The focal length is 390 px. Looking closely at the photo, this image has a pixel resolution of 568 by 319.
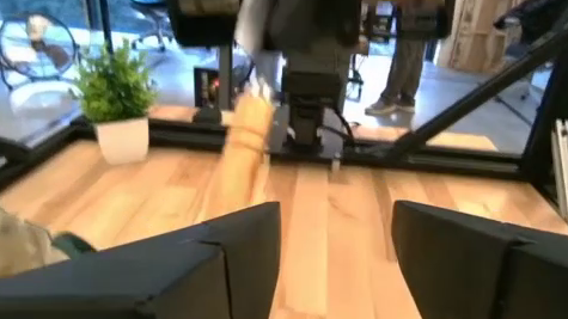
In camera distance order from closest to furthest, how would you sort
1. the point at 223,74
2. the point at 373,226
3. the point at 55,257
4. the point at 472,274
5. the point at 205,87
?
1. the point at 472,274
2. the point at 55,257
3. the point at 373,226
4. the point at 223,74
5. the point at 205,87

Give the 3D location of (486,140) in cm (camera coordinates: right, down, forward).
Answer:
(38.6, -3.7, 71.6)

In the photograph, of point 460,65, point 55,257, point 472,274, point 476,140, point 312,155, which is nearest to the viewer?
point 472,274

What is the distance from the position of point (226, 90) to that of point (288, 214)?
5.215 feet

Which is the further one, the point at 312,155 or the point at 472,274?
the point at 312,155

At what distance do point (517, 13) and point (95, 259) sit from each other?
404.9 centimetres

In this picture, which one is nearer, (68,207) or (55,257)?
(55,257)

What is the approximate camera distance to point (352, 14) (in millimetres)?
219

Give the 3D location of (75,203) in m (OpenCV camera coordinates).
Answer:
(-0.251, 0.053, 0.480)

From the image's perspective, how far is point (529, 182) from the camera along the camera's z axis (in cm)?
58.0

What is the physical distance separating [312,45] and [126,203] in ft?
1.171

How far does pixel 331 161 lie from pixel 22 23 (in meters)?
3.818

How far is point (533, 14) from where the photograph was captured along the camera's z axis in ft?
10.286

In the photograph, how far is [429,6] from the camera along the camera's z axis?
22.0cm

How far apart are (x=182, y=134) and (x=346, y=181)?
0.275 m

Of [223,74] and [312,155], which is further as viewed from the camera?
[223,74]

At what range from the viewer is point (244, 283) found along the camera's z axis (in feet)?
0.246

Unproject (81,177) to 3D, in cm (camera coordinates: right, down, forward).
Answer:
(-27.1, 2.4, 53.4)

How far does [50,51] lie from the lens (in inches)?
131.90

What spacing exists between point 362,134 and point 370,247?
29.2cm

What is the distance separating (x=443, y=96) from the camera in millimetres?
3445

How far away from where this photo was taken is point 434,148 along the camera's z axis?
2.059 ft

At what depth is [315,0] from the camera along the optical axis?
213 millimetres
